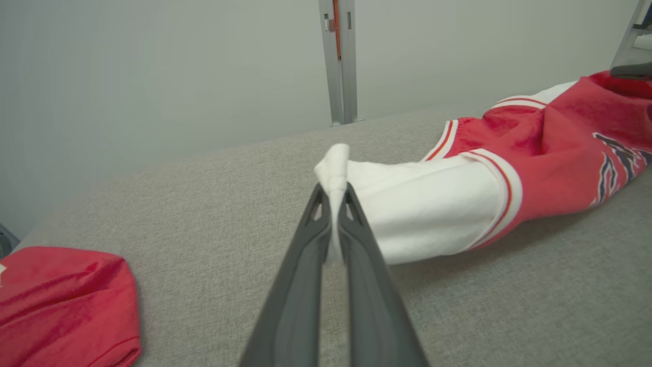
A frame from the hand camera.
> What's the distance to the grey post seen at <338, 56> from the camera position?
approximately 62.0 cm
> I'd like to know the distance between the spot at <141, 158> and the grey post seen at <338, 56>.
approximately 57.4 cm
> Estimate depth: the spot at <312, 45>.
approximately 59.0 cm
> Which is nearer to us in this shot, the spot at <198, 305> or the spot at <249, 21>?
the spot at <198, 305>
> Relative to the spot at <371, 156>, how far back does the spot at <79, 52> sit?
approximately 19.4 cm
